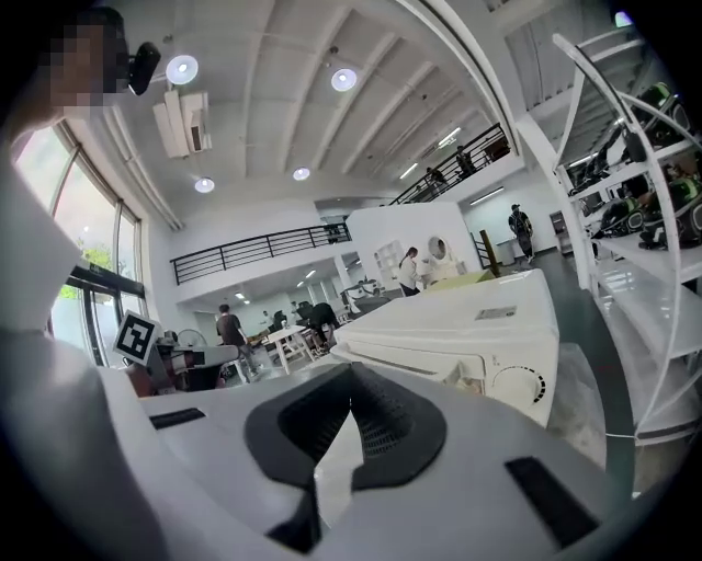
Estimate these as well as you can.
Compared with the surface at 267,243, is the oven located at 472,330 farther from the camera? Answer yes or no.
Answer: no
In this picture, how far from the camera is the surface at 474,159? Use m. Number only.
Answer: 3.48
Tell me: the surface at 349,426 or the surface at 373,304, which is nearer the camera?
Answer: surface at 349,426
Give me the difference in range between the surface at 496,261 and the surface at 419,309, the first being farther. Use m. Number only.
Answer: 3.25
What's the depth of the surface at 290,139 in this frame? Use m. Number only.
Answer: 3.82
